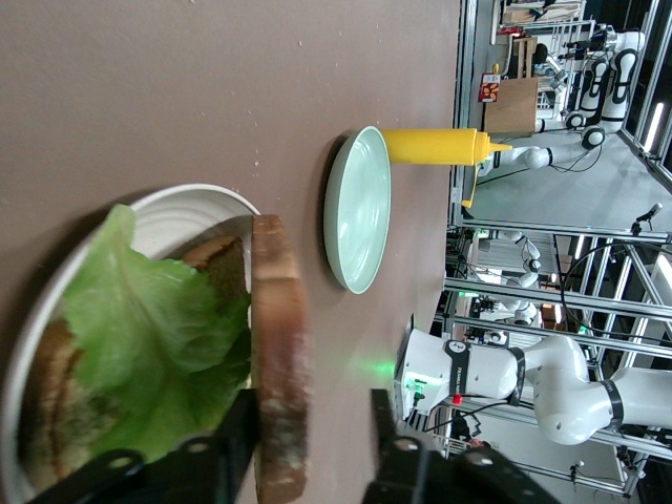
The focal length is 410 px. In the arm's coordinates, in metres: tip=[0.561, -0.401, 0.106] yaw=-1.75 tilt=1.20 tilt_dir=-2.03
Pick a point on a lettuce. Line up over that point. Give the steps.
Lettuce: pixel (158, 336)
Going straight down, the gripper lands at: (171, 372)
Gap right in the image ≈ 0.000 m
Gap up in the image ≈ 0.019 m
Image right, in the arm's axes = (cos(yaw), sin(yaw)) = (cos(-1.75), sin(-1.75)) = (-0.178, -0.984)
Image up, in the arm's axes = (-sin(yaw), cos(yaw)) = (0.984, -0.178)
Move = gap right × image right + gap up × image up = 0.000 × (-0.178, -0.984) + 0.019 × (0.984, -0.178) = (0.019, -0.003) m
New position = tip + move = (0.561, -0.401) + (0.019, -0.003) = (0.580, -0.404) m
Distance to move = √(0.019² + (-0.003)²) = 0.019 m
Already lined up (within 0.02 m)? 0.019 < 0.02, so yes
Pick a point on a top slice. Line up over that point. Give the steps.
Top slice: pixel (278, 347)
Going straight down, the gripper lands at: (171, 372)
Gap right in the image ≈ -0.012 m (measured in the arm's xy plane; from this camera angle, the point appears right of the landing spot)
Gap up in the image ≈ 0.035 m
Image right, in the arm's axes = (cos(yaw), sin(yaw)) = (cos(-1.75), sin(-1.75)) = (-0.178, -0.984)
Image up, in the arm's axes = (-sin(yaw), cos(yaw)) = (0.984, -0.178)
Move = gap right × image right + gap up × image up = -0.012 × (-0.178, -0.984) + 0.035 × (0.984, -0.178) = (0.037, 0.006) m
New position = tip + move = (0.561, -0.401) + (0.037, 0.006) = (0.598, -0.395) m
Distance to move = √(0.037² + 0.006²) = 0.037 m
Already lined up (within 0.02 m)? 0.037 ≥ 0.02, so no
